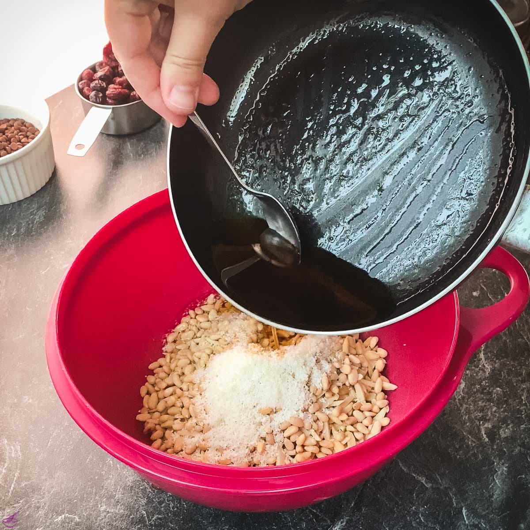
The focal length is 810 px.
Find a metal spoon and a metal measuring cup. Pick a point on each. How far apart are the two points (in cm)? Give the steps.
Metal spoon: pixel (269, 211), depth ~ 54.0 cm
Metal measuring cup: pixel (108, 121), depth ~ 81.5 cm
Offset in the image plane ~ 19.5 cm
Depth offset = 81.5 - 54.0 = 27.5 cm
Distance = sqrt(offset in the image plane**2 + depth offset**2) = sqrt(19.5**2 + 27.5**2) = 33.7 cm
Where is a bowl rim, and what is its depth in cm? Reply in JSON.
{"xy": [176, 459], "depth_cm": 48.7}
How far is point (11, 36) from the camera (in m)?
1.066
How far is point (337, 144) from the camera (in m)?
0.531
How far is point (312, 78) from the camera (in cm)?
52.1
